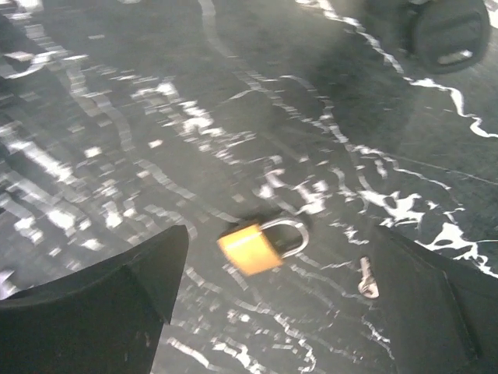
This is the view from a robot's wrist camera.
The horizontal direction the key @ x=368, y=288 must move in the image to reach the small brass padlock @ x=251, y=253 is left.
In the image, the sideways direction toward the black padlock @ x=450, y=29 for the gripper is right.
Pushing the small brass padlock @ x=251, y=253 to the black padlock @ x=450, y=29 moves it, in depth from the camera, closer
